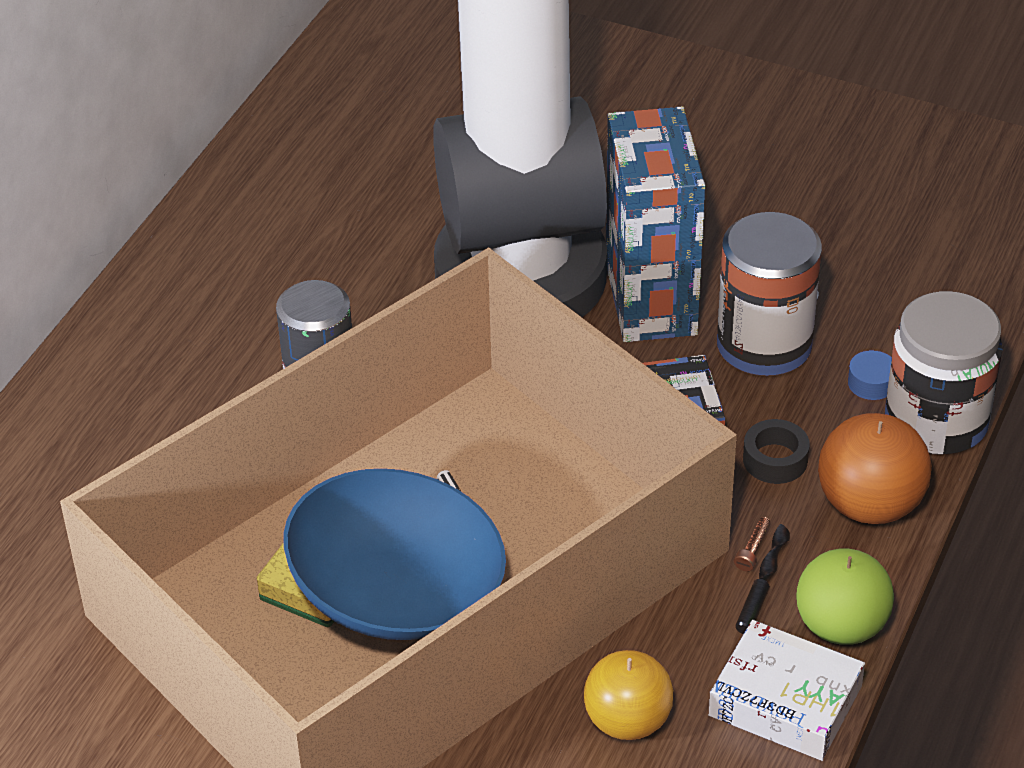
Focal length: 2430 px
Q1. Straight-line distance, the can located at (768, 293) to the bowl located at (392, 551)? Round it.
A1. Around 0.3 m.

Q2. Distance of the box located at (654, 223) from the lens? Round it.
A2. Around 1.8 m.

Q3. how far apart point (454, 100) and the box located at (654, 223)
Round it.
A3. Approximately 0.4 m.

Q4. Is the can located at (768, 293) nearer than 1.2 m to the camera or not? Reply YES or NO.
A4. NO

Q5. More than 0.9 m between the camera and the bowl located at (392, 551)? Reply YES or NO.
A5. YES

